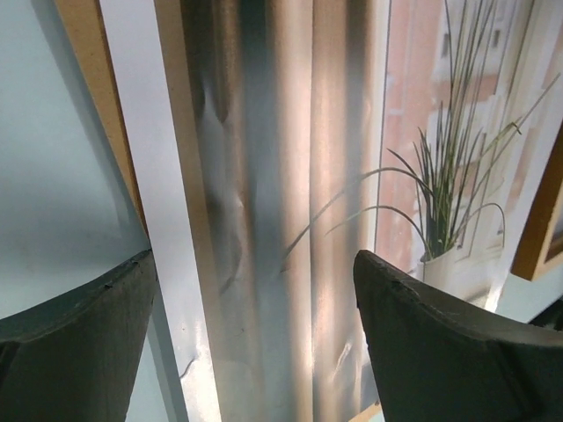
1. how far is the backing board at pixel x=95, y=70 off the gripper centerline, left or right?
left by 2.0 in
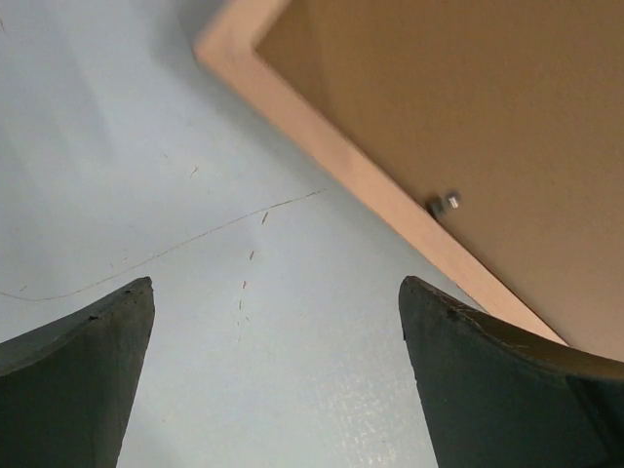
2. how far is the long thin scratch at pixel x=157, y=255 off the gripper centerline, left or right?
left by 2.2 in
